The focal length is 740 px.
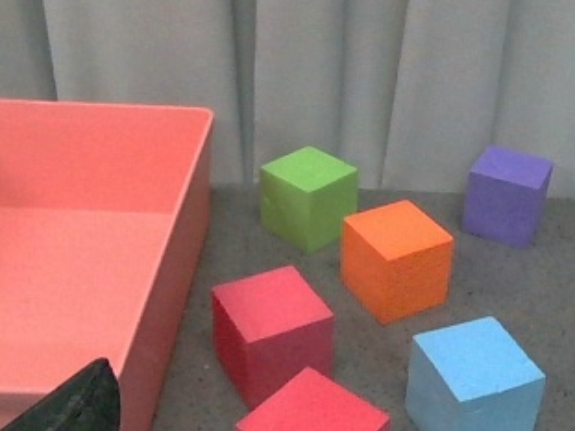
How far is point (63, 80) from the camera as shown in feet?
2.272

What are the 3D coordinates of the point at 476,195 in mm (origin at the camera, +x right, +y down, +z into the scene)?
(164, -18, 632)

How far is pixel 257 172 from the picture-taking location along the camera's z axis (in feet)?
2.350

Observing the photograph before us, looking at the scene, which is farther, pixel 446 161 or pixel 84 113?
pixel 446 161

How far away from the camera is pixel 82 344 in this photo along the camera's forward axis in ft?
1.708

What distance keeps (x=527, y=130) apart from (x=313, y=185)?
0.230 m

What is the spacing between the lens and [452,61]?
25.11 inches

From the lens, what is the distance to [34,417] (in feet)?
0.281

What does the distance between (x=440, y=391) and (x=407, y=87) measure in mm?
321

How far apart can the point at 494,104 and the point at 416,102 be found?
7.3 cm

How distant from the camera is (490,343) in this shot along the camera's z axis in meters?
0.432

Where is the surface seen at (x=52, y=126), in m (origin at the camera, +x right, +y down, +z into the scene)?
(-0.194, -0.073, 0.636)

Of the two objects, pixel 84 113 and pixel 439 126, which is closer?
pixel 84 113

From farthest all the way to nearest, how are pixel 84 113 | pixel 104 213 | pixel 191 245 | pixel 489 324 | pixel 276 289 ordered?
pixel 104 213 → pixel 84 113 → pixel 191 245 → pixel 276 289 → pixel 489 324

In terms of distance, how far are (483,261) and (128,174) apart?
1.030ft

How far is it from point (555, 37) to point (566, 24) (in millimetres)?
14

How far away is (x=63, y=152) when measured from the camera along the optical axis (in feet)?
2.123

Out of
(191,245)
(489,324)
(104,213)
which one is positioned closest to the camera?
(489,324)

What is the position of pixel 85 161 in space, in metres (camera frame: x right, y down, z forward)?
(-0.171, -0.045, 0.651)

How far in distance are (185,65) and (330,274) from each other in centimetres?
23.1

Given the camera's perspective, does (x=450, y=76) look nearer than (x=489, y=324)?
No

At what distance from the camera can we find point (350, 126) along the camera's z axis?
2.307ft

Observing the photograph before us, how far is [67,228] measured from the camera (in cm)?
65.0
